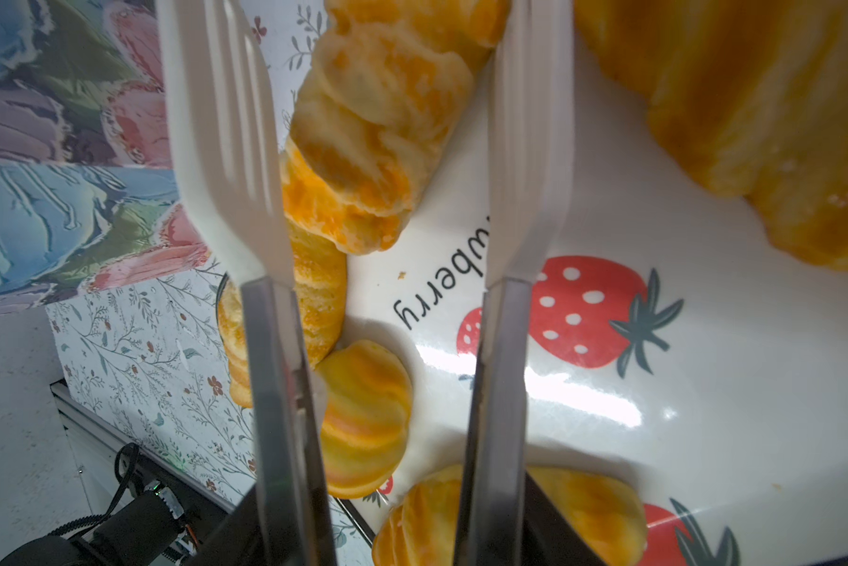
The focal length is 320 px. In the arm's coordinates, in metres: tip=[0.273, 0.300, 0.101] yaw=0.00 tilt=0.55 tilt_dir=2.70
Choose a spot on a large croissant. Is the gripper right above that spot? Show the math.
Large croissant: pixel (740, 69)
Where the gripper would land: (467, 346)
Gap right in the image: about 0.072 m
Gap up in the image: about 0.098 m
Image right, in the arm's axes = (cos(yaw), sin(yaw)) = (cos(0.00), sin(0.00)) = (1.000, 0.000)
Image up, in the arm's axes = (-sin(yaw), cos(yaw)) = (0.000, 1.000)
Move = gap right * image right + gap up * image up = 0.072 * (1.000, 0.000) + 0.098 * (0.000, 1.000) = (0.072, 0.098) m
Goal = tip + move = (0.273, 0.300) + (0.072, 0.098) = (0.345, 0.398) m
Length of the move = sqrt(0.072^2 + 0.098^2) = 0.122 m
Lined up (within 0.02 m)? 0.122 >= 0.02, so no
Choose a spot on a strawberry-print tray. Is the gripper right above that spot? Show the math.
Strawberry-print tray: pixel (690, 384)
Where the gripper would land: (467, 346)
Gap right in the image: about 0.088 m
Gap up in the image: about 0.003 m
Image right, in the arm's axes = (cos(yaw), sin(yaw)) = (cos(0.00), sin(0.00)) = (1.000, 0.000)
Image up, in the arm's axes = (-sin(yaw), cos(yaw)) = (0.000, 1.000)
Move = gap right * image right + gap up * image up = 0.088 * (1.000, 0.000) + 0.003 * (0.000, 1.000) = (0.088, 0.003) m
Goal = tip + move = (0.273, 0.300) + (0.088, 0.003) = (0.361, 0.303) m
Length of the move = sqrt(0.088^2 + 0.003^2) = 0.088 m
Lined up (within 0.02 m)? 0.088 >= 0.02, so no
